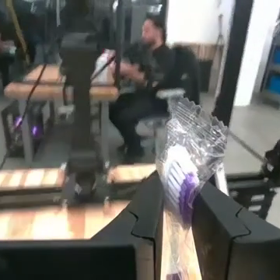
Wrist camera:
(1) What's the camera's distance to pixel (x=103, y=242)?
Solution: about 0.04 m
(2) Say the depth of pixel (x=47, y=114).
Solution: about 2.85 m
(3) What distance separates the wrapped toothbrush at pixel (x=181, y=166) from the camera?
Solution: about 0.10 m
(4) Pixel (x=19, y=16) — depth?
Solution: about 3.73 m
